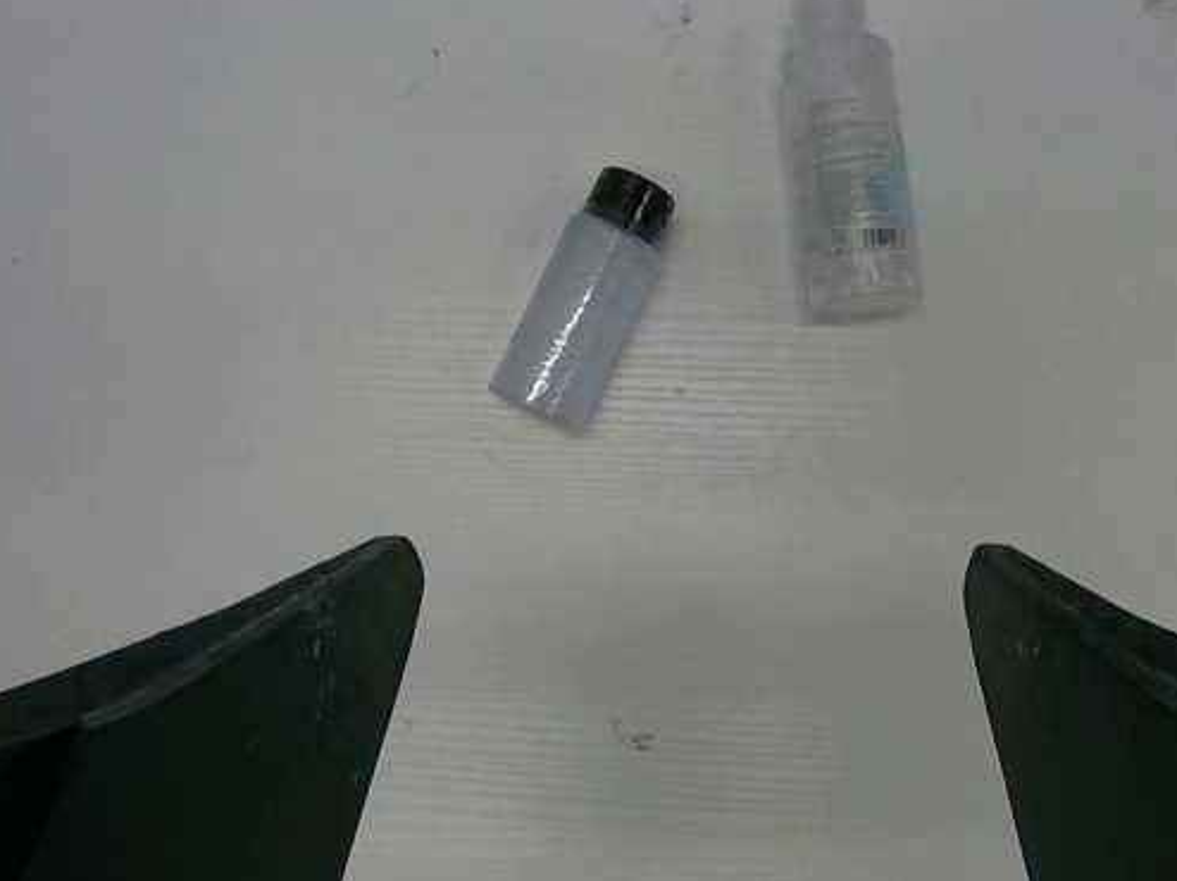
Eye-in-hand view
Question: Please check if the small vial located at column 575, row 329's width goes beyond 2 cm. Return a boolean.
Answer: true

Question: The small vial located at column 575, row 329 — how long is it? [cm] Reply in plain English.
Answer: It measures roughly 8.9 cm.

